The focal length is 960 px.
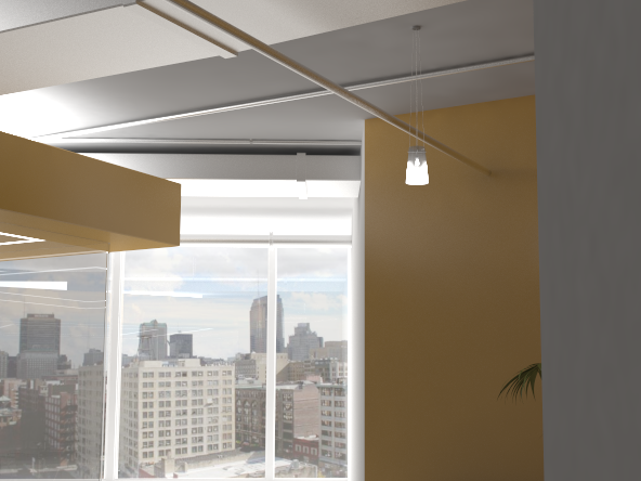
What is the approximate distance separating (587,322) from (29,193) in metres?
8.15

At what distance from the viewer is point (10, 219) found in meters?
9.07

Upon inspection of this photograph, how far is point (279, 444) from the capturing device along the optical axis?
57.2 feet

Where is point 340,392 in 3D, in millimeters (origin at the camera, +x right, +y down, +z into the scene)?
(369, 2792, 17556)

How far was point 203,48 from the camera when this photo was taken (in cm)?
658

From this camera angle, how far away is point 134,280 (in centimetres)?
1790

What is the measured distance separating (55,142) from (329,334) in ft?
25.8

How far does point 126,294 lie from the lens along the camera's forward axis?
58.6 feet

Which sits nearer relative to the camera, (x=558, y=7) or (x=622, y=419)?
(x=622, y=419)

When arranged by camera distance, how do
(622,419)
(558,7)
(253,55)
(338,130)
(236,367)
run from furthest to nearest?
1. (236,367)
2. (338,130)
3. (253,55)
4. (558,7)
5. (622,419)

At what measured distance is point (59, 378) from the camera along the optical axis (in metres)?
9.68

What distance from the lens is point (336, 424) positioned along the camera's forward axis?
17.5 meters

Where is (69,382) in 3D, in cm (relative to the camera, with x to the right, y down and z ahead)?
(-253, 144, 980)

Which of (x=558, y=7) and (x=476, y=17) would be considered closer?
(x=558, y=7)

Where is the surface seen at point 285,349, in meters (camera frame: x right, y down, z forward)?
(-0.64, 2.01, 17.69)

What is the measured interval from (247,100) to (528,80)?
270 cm

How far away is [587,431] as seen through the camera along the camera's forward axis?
1.32 metres

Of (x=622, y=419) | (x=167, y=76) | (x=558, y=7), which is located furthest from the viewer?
(x=167, y=76)

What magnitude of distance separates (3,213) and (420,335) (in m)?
4.04

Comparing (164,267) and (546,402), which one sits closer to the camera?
(546,402)

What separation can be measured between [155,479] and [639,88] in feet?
56.3

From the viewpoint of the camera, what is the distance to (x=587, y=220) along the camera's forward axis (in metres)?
1.33

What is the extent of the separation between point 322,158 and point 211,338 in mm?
7416
